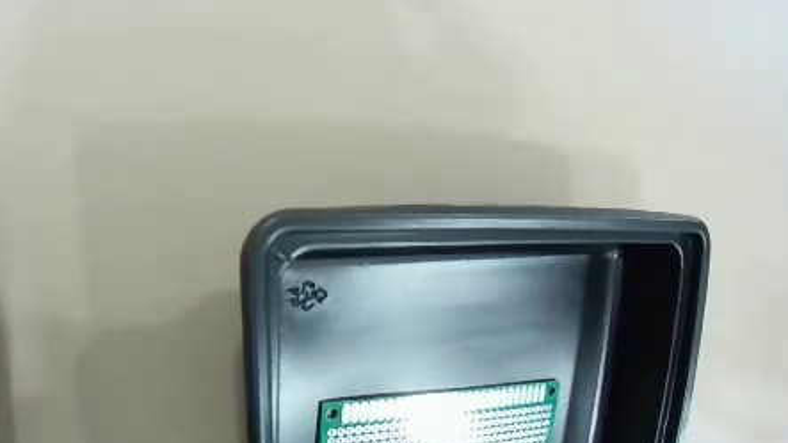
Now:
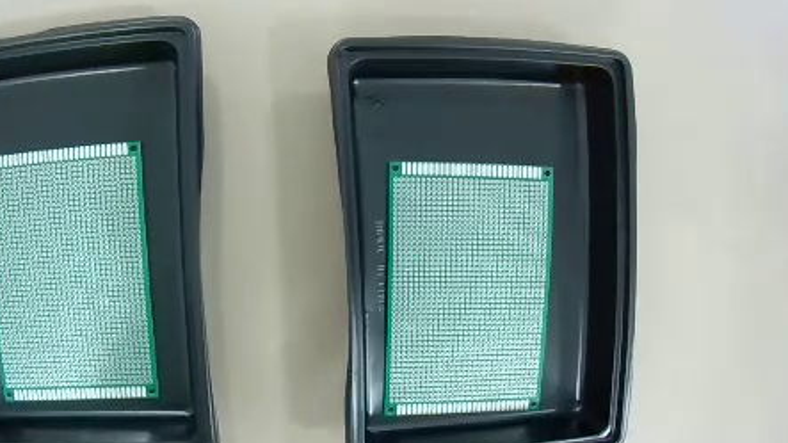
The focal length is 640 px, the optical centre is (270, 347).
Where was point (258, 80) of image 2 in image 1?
[83, 267]
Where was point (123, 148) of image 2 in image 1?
out of view
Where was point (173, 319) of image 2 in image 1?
out of view
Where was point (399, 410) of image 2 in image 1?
out of view
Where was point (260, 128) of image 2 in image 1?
[89, 359]
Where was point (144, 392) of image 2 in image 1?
out of view
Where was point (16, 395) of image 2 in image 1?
out of view
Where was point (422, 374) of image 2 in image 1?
out of view
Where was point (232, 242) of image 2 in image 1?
out of view
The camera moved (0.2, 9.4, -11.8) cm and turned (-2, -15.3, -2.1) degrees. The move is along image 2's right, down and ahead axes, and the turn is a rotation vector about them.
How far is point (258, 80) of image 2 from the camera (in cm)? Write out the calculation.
Match in image 1: (83, 267)
Lens distortion: too large to triangulate
Depth: about 26.7 cm
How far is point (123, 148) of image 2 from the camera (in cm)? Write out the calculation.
Match in image 1: out of view, so can't triangulate
Depth: about 27.1 cm
